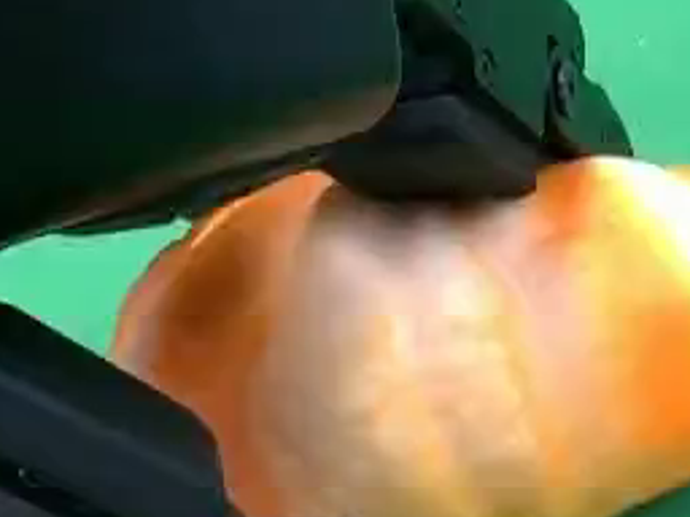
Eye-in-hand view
(1) What's the camera depth reading for the point at (338, 251) in metres? Just the number.
Solution: 0.138
(2) What depth does the camera see the point at (464, 359) at in metres? Just the number.
Solution: 0.130
(3) Tell me the distance from the viewpoint to the point at (351, 302). Use metres. Just the number.
Solution: 0.135
(4) What's the z-distance of the point at (623, 370) from the camera in metres? Just the number.
Solution: 0.130
(5) Where along the depth axis is the point at (287, 453), counting from the camera in metres? Just the number.
Solution: 0.135
